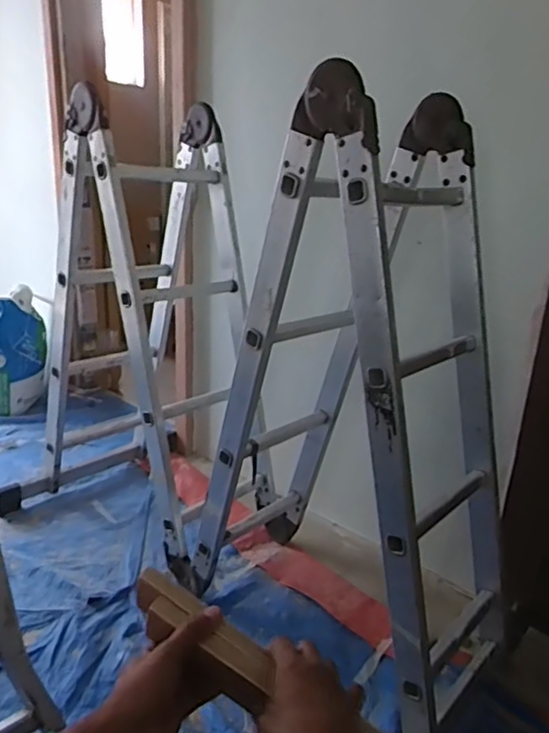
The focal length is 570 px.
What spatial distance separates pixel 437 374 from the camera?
1141 millimetres

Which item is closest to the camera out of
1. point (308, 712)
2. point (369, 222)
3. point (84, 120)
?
point (308, 712)

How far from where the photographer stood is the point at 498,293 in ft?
4.103

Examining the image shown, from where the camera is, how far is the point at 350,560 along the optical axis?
5.204 feet

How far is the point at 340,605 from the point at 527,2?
1461 mm

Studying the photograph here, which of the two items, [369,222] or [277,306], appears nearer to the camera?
[369,222]

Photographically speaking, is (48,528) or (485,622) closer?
(485,622)

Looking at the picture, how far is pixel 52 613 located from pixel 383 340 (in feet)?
3.240

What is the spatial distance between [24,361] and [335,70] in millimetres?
1918

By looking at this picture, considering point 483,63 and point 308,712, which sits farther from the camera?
point 483,63

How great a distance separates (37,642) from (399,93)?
161.9 centimetres

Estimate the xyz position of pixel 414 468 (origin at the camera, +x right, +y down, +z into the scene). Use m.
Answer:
(0.282, 0.204, 1.126)

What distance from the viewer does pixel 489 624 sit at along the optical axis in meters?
1.119

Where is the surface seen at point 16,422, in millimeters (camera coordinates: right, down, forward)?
(-1004, 219, 2275)

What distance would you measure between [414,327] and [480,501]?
39.8cm

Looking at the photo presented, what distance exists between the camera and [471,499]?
113.9 cm

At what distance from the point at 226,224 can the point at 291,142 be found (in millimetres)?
673

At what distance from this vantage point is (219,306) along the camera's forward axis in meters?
1.826

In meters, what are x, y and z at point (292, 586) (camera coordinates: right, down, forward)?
(0.045, 0.550, 1.409)

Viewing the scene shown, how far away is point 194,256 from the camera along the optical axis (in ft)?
5.995

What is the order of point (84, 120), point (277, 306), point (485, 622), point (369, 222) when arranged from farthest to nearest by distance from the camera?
point (84, 120) > point (485, 622) > point (277, 306) > point (369, 222)

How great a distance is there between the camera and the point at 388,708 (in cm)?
107.7

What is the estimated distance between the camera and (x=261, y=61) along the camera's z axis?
1778 mm
